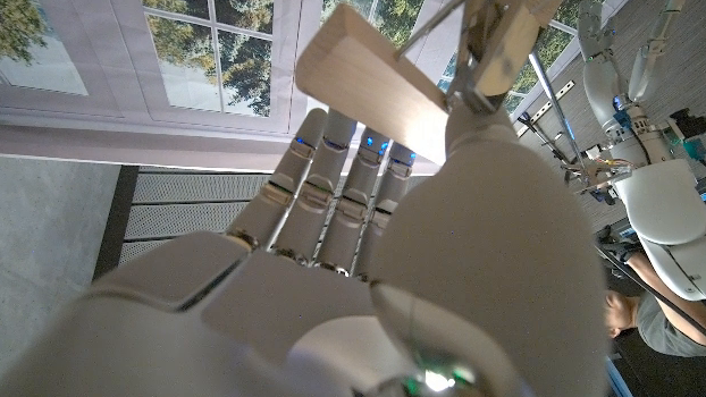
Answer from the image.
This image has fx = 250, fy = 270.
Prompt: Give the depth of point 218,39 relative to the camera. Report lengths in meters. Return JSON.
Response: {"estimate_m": 0.58}

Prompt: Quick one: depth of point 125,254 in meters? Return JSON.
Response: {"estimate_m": 1.23}

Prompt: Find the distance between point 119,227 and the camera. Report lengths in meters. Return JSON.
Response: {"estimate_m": 1.29}

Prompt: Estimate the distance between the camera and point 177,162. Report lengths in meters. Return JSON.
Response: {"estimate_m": 0.79}

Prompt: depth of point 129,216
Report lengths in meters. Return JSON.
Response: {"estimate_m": 1.33}

